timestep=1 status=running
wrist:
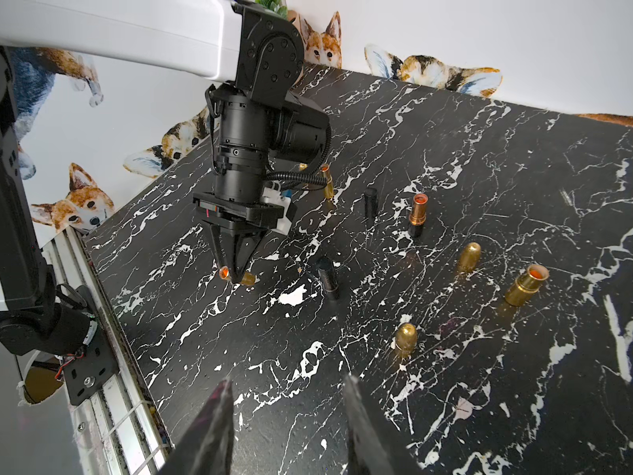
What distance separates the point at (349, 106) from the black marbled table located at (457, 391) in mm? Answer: 516 millimeters
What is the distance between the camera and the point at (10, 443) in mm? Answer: 331 millimeters
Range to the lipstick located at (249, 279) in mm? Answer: 343 millimeters
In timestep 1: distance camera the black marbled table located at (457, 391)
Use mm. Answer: 286 millimeters
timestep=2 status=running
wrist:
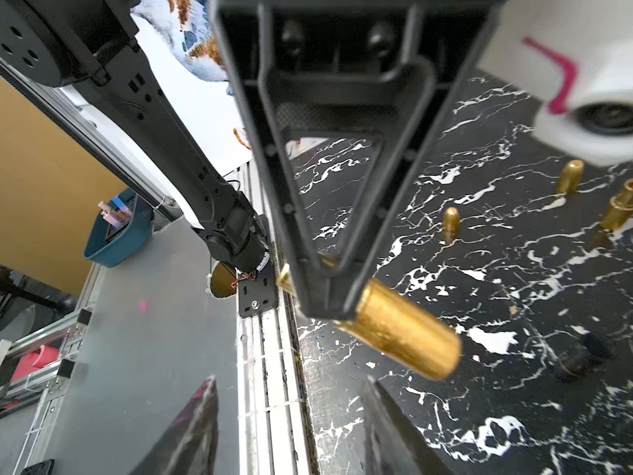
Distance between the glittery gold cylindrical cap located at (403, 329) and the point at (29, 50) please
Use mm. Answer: 286 millimeters
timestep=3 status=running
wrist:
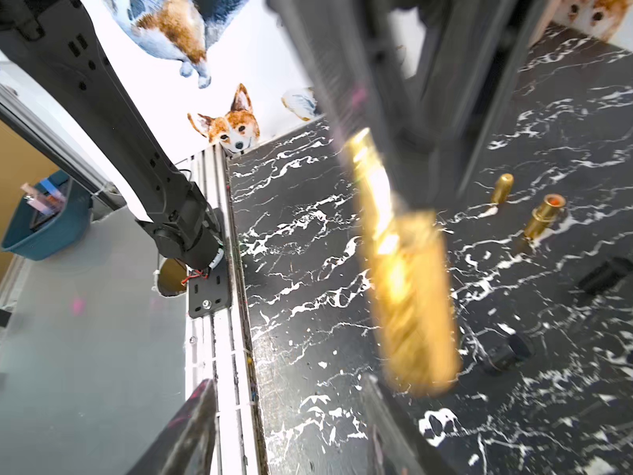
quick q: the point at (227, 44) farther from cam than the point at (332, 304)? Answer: yes
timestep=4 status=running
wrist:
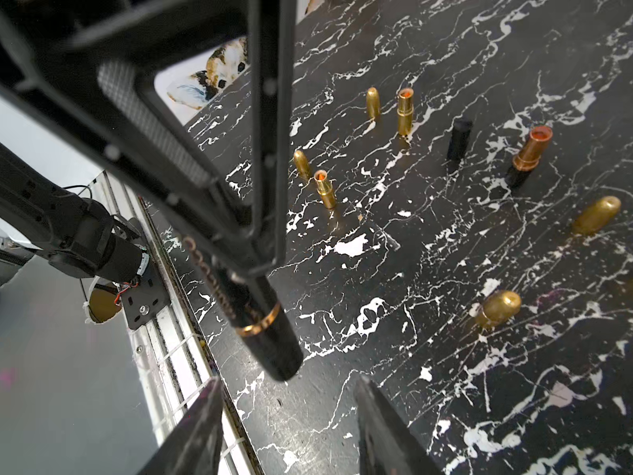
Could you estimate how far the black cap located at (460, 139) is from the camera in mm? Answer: 329 millimeters
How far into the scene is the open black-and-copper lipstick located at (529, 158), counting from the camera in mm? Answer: 286 millimeters
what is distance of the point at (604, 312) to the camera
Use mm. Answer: 256 millimeters
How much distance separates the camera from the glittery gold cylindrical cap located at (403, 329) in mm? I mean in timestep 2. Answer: 82 millimeters
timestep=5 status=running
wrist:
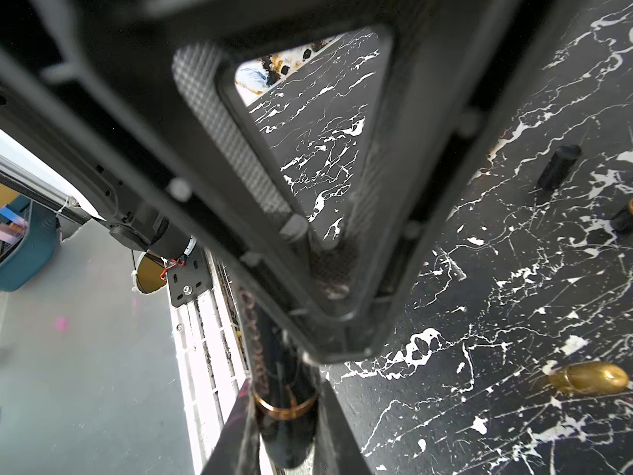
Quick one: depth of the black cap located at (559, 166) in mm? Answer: 294 millimeters
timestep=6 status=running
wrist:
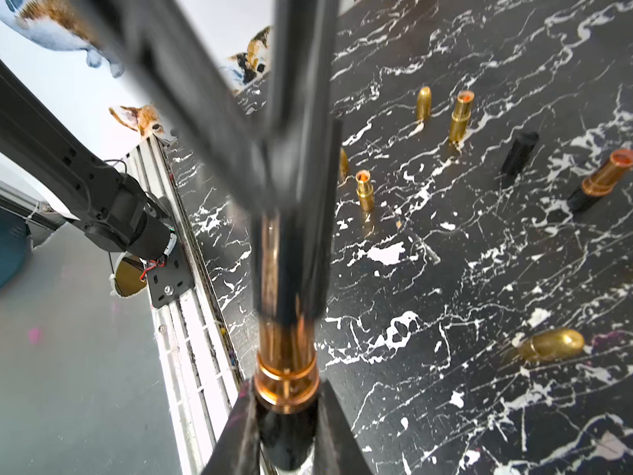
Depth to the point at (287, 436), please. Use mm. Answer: 73 millimeters
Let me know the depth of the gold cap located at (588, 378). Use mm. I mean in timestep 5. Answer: 201 millimeters
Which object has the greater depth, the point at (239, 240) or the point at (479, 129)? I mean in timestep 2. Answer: the point at (479, 129)
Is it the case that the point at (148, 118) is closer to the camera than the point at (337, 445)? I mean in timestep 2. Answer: yes
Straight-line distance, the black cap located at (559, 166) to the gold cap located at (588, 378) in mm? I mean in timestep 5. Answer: 191 millimeters
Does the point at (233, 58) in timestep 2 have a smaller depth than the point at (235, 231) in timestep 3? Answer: yes
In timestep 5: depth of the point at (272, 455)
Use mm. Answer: 61 millimeters
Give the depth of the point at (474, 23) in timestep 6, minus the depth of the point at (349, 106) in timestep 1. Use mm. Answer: -133 millimeters
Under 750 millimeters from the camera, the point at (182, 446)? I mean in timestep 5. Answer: yes
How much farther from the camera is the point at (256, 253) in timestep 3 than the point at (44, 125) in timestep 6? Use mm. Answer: 216 millimeters
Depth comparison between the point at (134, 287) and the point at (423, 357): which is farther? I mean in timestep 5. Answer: the point at (134, 287)
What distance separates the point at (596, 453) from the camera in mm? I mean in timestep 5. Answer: 223 millimeters
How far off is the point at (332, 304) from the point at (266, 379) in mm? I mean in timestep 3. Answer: 124 millimeters
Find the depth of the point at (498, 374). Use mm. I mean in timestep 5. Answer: 259 millimeters
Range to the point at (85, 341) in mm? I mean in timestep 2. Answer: 561 millimeters
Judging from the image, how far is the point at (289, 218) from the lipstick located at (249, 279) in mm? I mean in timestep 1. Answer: 93 millimeters
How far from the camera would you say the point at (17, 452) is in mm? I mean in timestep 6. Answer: 341 millimeters
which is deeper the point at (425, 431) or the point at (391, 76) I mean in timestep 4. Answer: the point at (391, 76)
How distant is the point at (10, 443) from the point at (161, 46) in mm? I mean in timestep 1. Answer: 534 millimeters
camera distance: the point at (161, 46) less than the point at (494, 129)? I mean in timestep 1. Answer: yes
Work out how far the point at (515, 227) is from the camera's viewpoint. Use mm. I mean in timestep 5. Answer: 310 millimeters
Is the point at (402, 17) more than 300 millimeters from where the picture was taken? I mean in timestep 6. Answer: yes
